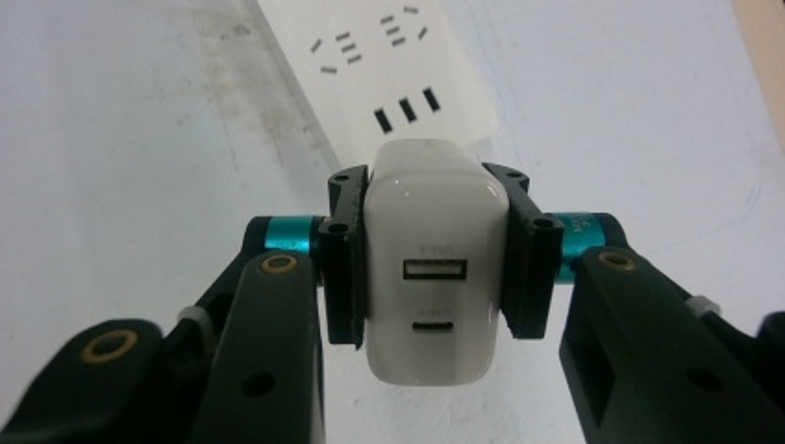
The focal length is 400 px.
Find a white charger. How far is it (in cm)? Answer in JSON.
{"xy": [437, 204], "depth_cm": 8.7}
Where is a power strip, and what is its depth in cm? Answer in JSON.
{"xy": [386, 84], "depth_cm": 20.0}
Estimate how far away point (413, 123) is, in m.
0.20
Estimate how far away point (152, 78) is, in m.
0.21
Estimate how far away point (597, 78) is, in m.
0.26
